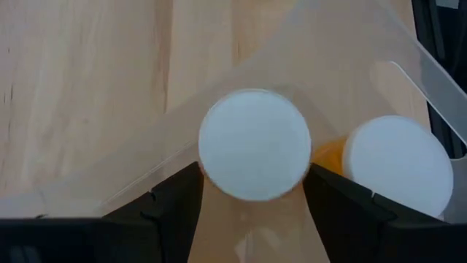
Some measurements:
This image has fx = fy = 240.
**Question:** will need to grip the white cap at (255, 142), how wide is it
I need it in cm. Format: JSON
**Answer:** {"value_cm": 3.9}

